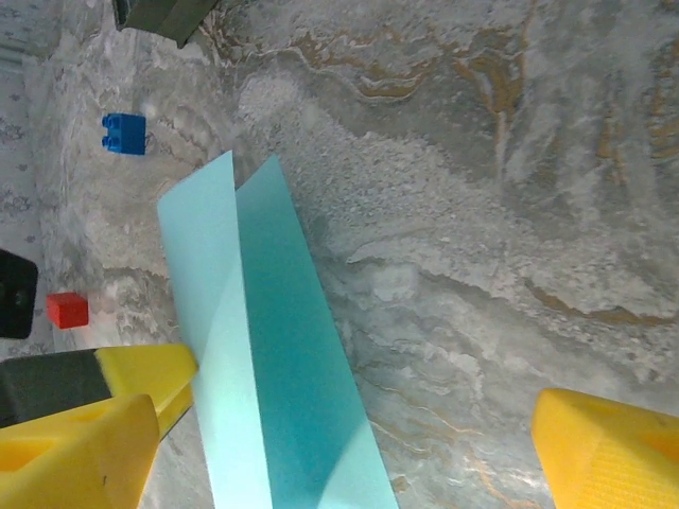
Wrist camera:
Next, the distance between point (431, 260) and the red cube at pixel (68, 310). About 18.8 inches.
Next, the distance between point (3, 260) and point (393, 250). About 7.4 inches.
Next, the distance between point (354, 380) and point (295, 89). About 5.8 inches.
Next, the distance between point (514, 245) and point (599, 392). About 2.0 inches.
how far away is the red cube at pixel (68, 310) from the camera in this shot About 18.8 inches.
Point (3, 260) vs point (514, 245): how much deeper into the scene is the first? About 2.4 inches.
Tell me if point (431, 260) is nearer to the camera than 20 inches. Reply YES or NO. YES.
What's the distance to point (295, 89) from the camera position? About 8.3 inches.
